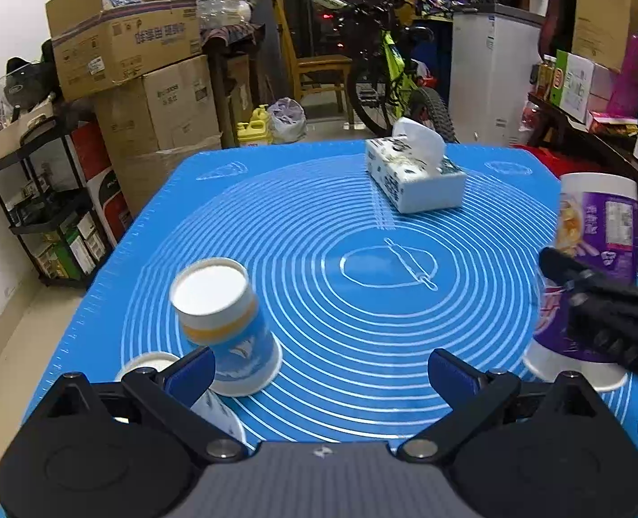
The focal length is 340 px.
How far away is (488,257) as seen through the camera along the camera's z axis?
12.68 inches

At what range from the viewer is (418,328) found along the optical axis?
0.863 feet

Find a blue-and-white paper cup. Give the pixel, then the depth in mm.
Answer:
(227, 323), 188 mm

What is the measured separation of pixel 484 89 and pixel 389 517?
1.659m

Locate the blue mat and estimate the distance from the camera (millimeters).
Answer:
(359,291), 300 millimeters

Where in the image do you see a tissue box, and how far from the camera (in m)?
(412, 175), 0.362 m

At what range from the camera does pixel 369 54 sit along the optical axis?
1380 millimetres

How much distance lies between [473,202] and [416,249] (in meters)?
0.139

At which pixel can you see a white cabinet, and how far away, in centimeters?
(494, 67), 112.0 centimeters

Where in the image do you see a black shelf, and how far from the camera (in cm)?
[49, 211], 78.2 cm

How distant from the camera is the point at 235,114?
1482 mm

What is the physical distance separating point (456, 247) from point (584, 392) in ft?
0.935

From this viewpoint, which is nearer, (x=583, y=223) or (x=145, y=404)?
(x=145, y=404)

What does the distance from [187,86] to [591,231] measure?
116.2 centimetres

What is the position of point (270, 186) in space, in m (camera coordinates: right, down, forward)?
(-0.069, -0.103, 0.468)

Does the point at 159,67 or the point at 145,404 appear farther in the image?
the point at 159,67

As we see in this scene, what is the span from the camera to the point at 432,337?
0.833ft

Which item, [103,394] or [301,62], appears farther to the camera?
[301,62]

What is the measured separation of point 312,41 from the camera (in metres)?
2.511

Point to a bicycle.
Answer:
[394, 76]

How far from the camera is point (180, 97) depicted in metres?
0.936

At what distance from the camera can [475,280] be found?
0.300m

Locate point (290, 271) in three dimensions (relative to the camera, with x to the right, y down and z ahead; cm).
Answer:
(-2.8, 1.2, 32.6)
